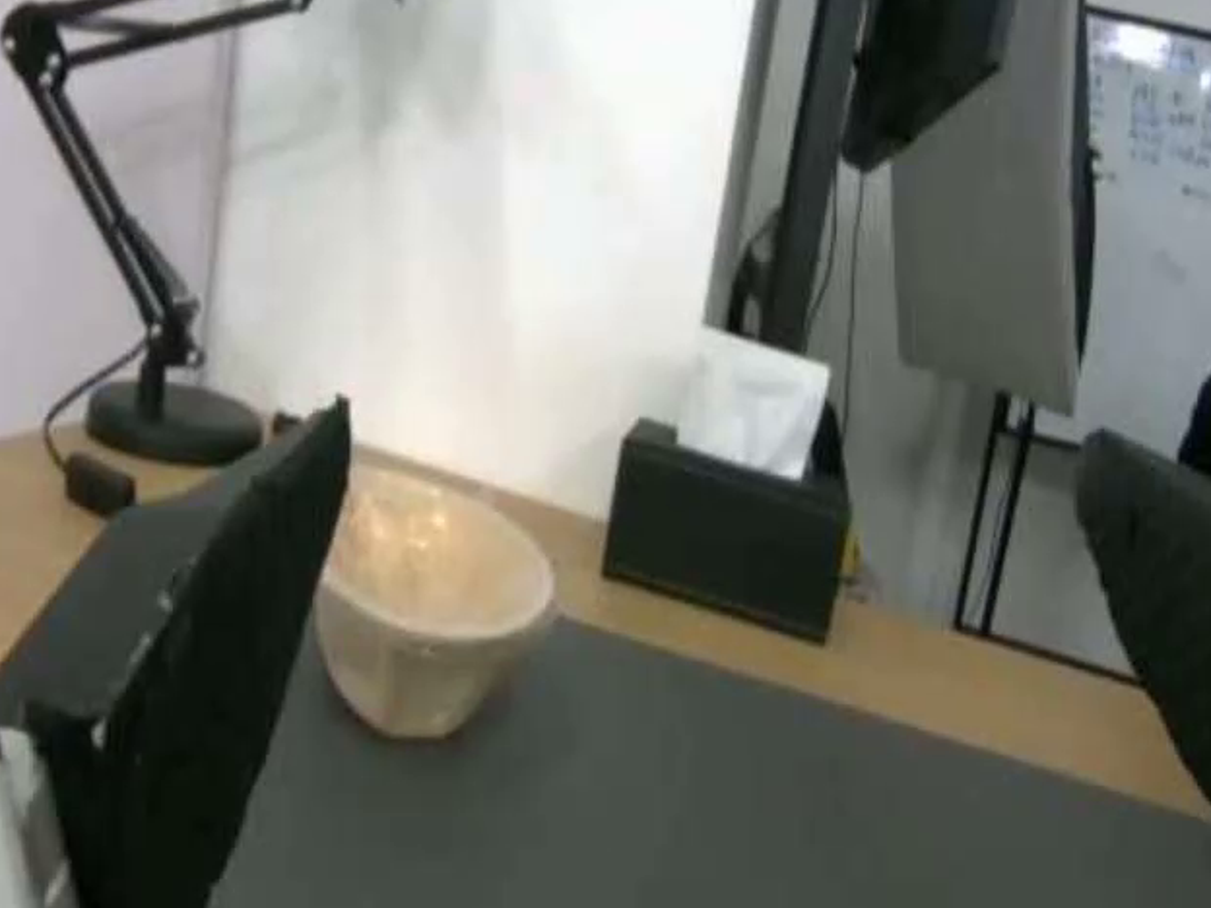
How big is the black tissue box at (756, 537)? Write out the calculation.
Physical size ≈ 19.1 cm
Edges: (613, 495), (840, 562)
Size in the image = √((840 − 613)² + (562 − 495)²) = 237 px
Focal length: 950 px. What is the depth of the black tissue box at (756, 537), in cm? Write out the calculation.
Depth = focal length × physical size / size in the image = 950 × 19.1 / 237 = 76.6 cm
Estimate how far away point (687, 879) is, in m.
0.452
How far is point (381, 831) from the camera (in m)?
0.430
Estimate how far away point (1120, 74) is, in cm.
248.8
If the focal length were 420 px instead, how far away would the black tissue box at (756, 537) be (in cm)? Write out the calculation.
Depth = focal length × physical size / size in the image = 420 × 19.1 / 237 = 33.8 cm
